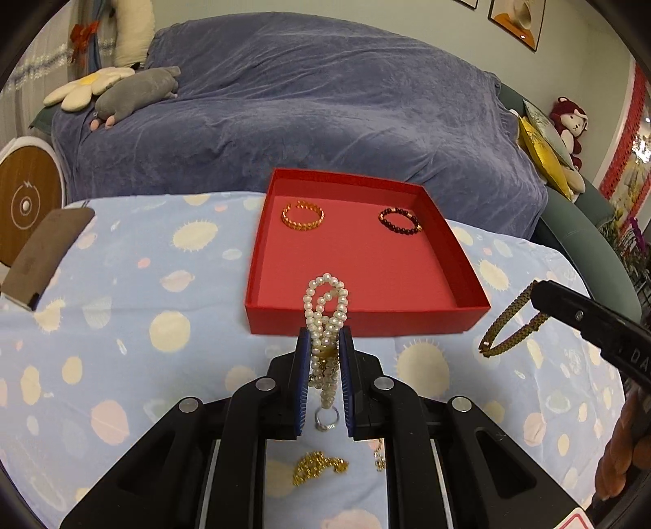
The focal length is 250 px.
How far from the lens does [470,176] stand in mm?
773

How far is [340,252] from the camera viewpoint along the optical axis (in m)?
0.314

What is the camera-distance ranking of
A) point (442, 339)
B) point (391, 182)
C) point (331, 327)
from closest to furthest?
point (331, 327) < point (442, 339) < point (391, 182)

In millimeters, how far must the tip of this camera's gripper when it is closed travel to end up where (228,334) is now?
129

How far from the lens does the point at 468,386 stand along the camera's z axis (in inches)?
8.58

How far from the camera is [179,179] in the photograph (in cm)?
69.8

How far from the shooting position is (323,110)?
0.753 meters

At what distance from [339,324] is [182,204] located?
32.6 cm

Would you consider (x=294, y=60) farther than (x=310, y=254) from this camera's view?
Yes

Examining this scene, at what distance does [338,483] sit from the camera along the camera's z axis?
0.147m

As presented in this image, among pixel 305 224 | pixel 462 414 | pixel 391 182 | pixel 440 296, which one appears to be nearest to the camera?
pixel 462 414

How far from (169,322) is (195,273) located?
6.5 centimetres

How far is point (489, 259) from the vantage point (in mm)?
373

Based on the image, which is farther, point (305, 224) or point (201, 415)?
point (305, 224)

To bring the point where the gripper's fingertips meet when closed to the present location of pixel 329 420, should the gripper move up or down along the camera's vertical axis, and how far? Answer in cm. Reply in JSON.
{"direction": "down", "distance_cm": 8.6}

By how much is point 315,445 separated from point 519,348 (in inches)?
11.22

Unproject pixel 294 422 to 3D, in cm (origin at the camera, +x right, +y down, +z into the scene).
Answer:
(-1.0, 4.5, 6.7)

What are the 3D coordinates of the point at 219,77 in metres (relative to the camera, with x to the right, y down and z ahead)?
(-0.493, -0.897, 0.817)

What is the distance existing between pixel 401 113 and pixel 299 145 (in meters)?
0.542

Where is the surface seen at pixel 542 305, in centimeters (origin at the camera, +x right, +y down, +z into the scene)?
(13.3, 2.0, 11.2)

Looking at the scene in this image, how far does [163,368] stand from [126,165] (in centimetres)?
85.3

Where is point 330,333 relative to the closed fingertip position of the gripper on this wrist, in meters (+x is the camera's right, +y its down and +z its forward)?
(0.002, -0.005, -0.009)

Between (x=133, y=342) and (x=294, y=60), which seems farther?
(x=294, y=60)

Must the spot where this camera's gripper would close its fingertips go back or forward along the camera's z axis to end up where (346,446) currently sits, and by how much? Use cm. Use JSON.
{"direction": "forward", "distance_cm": 3.9}

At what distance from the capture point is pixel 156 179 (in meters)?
0.678

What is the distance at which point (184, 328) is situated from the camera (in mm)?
211

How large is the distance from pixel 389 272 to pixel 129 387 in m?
0.313
